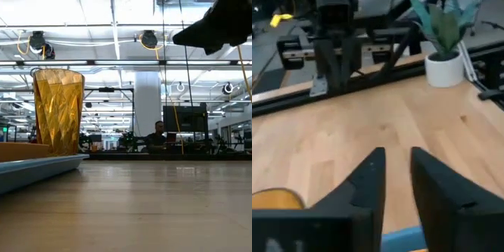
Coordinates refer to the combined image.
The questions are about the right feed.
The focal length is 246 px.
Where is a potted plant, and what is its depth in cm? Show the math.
Position in the image: (443, 63)
Edge pixels: (444, 1), (456, 84)
Size in pixels = √((456 - 444)² + (84 - 1)²) = 84 px
Real size ≈ 21.0 cm
Depth = focal length · real size / size in pixels = 246 · 21.0 / 84 = 61.5 cm
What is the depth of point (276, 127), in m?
0.670
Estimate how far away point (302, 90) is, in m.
0.782
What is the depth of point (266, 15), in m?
5.123
